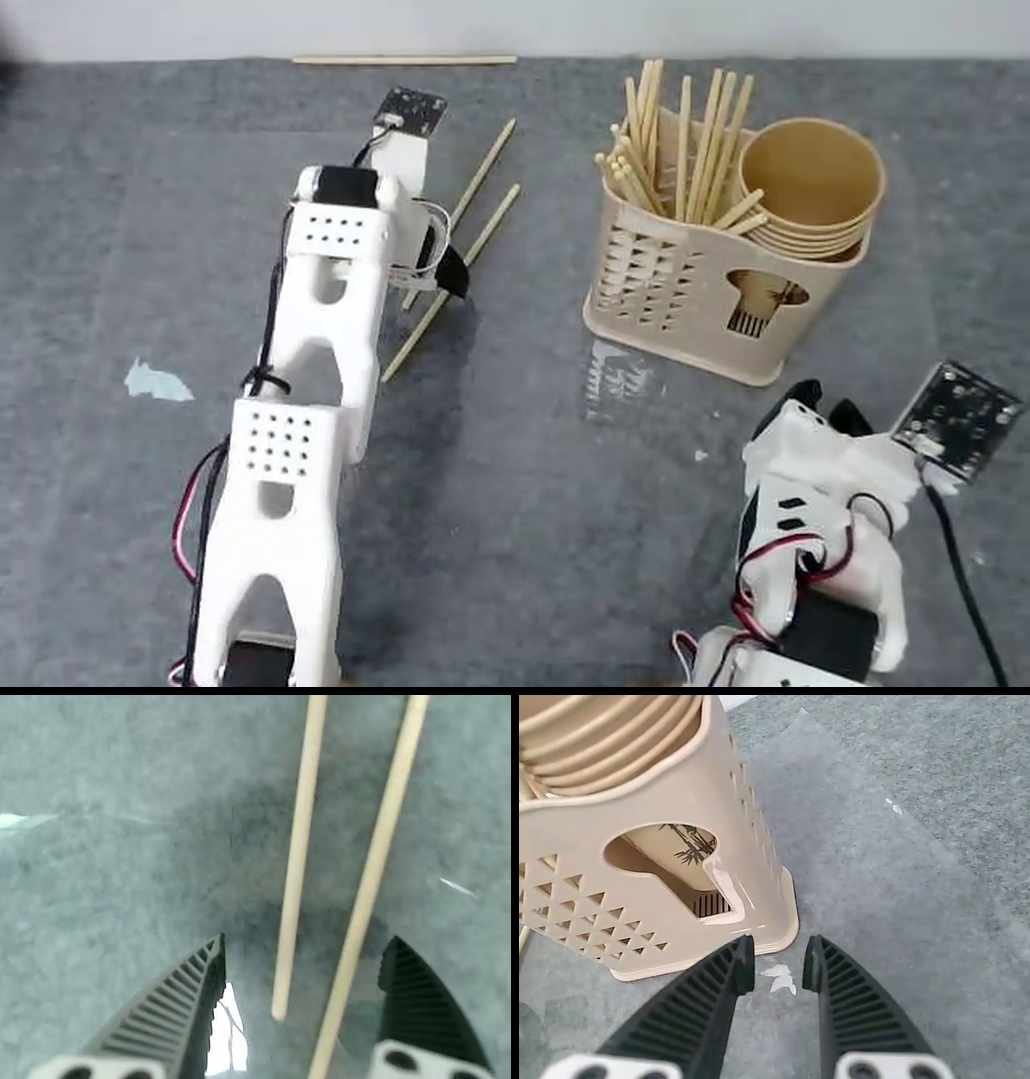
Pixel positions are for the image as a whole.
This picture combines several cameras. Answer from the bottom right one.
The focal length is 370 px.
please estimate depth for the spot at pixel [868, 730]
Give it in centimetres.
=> 35.9
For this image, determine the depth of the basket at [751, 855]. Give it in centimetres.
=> 18.1
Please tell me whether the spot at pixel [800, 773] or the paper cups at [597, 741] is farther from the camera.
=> spot at pixel [800, 773]
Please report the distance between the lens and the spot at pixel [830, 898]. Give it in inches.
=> 10.5
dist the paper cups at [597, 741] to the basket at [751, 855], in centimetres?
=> 8.4
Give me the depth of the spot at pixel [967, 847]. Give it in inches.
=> 10.2
